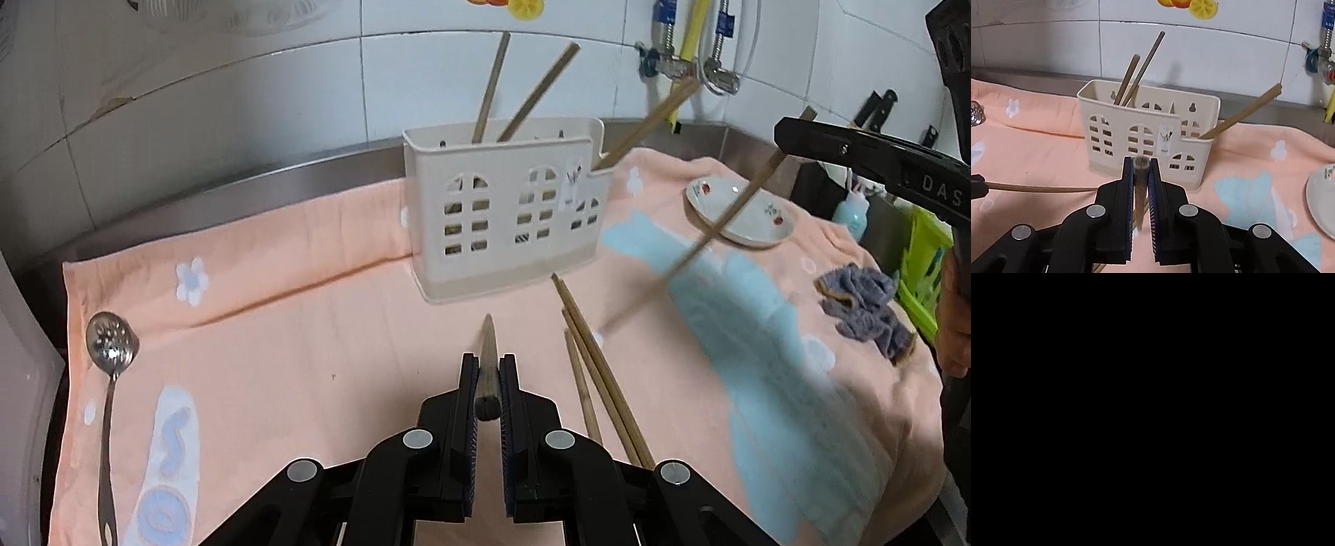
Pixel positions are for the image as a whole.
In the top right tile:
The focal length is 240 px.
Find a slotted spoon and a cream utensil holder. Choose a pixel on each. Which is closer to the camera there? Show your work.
Slotted spoon: at (974, 114), depth ≈ 49.0 cm
Cream utensil holder: at (1149, 131), depth ≈ 31.1 cm
Compare the depths: 31.1 < 49.0
Closer to the camera: cream utensil holder
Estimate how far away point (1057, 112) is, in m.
0.458
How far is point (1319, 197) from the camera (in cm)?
29.8
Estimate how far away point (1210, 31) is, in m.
0.361
